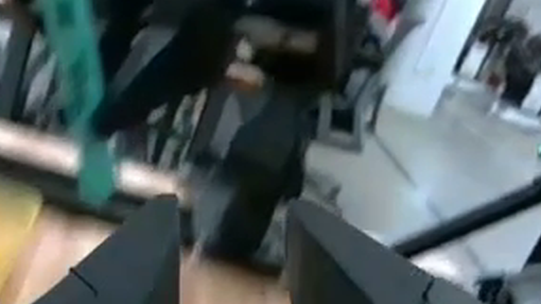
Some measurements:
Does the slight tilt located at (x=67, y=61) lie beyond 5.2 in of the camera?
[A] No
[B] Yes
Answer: B
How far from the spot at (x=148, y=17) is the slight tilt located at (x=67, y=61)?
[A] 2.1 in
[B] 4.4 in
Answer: A
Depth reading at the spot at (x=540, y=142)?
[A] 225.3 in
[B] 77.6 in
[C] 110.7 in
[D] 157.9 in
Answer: A
